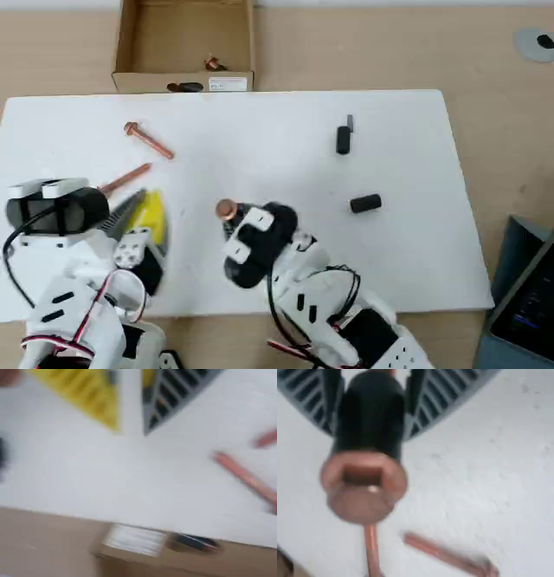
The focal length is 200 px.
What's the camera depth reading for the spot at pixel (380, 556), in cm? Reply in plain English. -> The depth is 21 cm.
